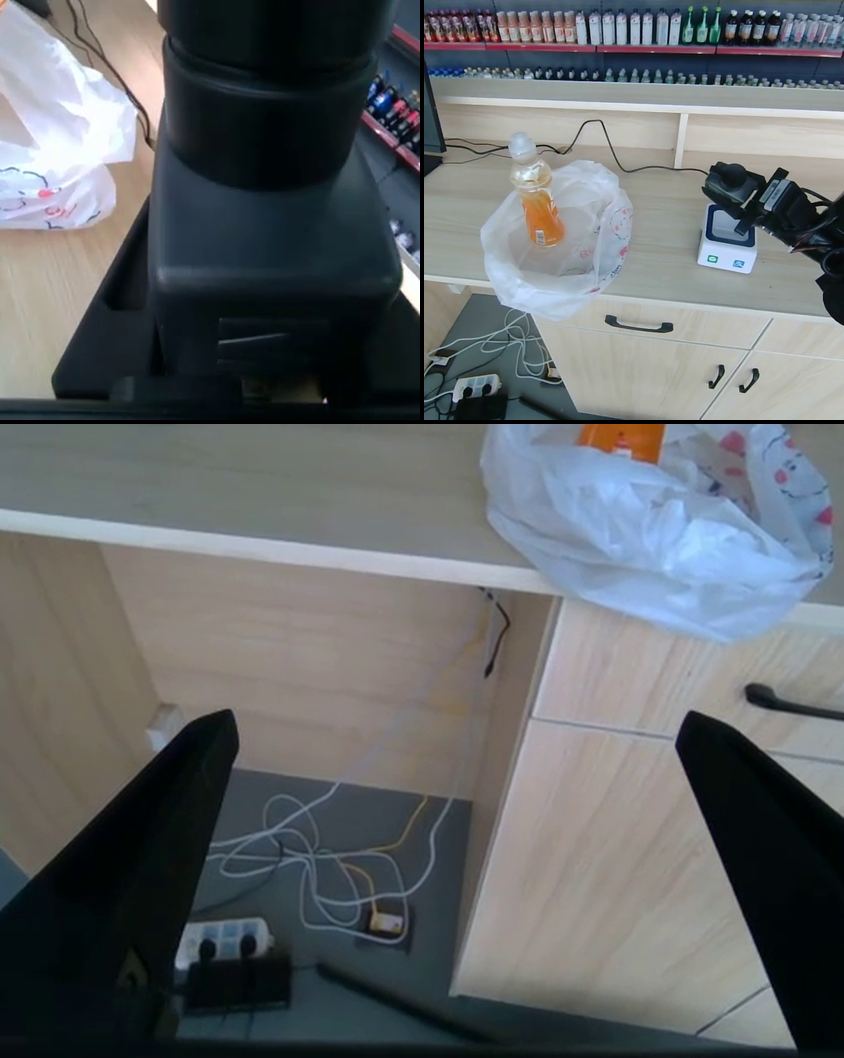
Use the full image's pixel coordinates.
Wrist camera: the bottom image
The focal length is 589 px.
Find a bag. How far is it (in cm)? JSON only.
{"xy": [658, 503], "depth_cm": 32.1}
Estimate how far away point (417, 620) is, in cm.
100.0
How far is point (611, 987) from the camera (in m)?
0.93
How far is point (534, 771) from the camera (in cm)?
56.4
